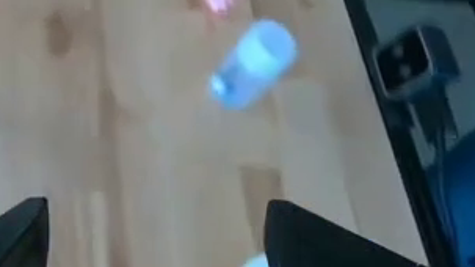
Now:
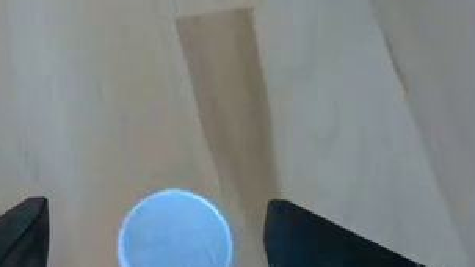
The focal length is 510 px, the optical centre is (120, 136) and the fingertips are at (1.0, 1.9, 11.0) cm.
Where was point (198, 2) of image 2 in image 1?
[251, 159]
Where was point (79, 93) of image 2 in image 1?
[184, 203]
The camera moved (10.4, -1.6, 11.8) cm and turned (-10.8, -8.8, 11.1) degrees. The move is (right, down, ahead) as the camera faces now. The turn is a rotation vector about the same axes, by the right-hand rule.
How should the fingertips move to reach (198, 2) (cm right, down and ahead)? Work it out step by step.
In image 1: (251, 159)
Lens distortion: small
With the camera's turn undone = (251, 159) rotated by (10.8, 8.8, -11.1) degrees = (333, 26)
Parallax in x = 333 − 198 = 135 px
Pixels from centre = 333 − 120 = 213 px
Depth = (focal length × move right − pixels from centre × move ahead) ÷ parallax = (510 × 10.4 − 213 × 11.8) ÷ 135 = (5304 − 2513.4) ÷ 135 = 2790.6 ÷ 135 = 20.7 cm
Right of the camera = (x − centre x) × depth ÷ focal length = (198 − 120) × 20.7 ÷ 510 = 3.2 cm
Down from the camera = (y − centre y) × depth ÷ focal length = (2 − 136) × 20.7 ÷ 510 = -5.4 cm
Offset = (right, down, depth) − fingertips = (3.2, -5.4, 20.7) − (1.0, 1.9, 11.0) = (2.2, -7.3, 9.7) cm
Would closing now pinch that exact spot? no
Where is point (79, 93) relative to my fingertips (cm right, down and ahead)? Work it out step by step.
In image 1: (184, 203)
Lens distortion: small
With the camera's turn undone = (184, 203) rotated by (10.8, 8.8, -11.1) degrees = (268, 86)
Parallax in x = 268 − 79 = 189 px
Pixels from centre = 268 − 120 = 148 px
Depth = (focal length × move right − pixels from centre × move ahead) ÷ parallax = (510 × 10.4 − 148 × 11.8) ÷ 189 = (5304 − 1746.4) ÷ 189 = 3557.6 ÷ 189 = 18.8 cm
Right of the camera = (x − centre x) × depth ÷ focal length = (79 − 120) × 18.8 ÷ 510 = -1.5 cm
Down from the camera = (y − centre y) × depth ÷ focal length = (93 − 136) × 18.8 ÷ 510 = -1.6 cm
Offset = (right, down, depth) − fingertips = (-1.5, -1.6, 18.8) − (1.0, 1.9, 11.0) = (-2.5, -3.5, 7.8) cm
Would closing now pinch that exact spot? no
